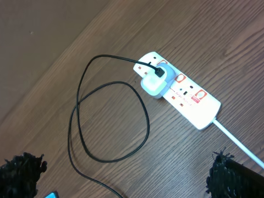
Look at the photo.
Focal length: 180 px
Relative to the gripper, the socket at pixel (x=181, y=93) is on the right.
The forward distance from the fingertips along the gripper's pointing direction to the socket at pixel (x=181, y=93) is 26.2 cm.
